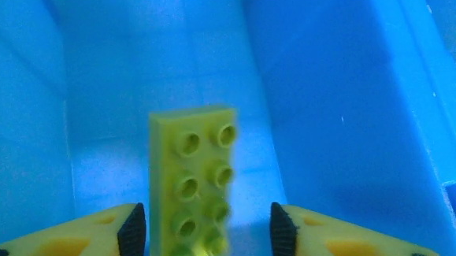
To center the blue rectangular plastic bin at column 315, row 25 on the tool axis, the gripper moves 5 cm to the right and 4 cm up.
The small green lego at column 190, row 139 lies roughly 3 cm from the fingertips.
Along the gripper's pointing direction, the blue rectangular plastic bin lies ahead of the fingertips by 8 cm.
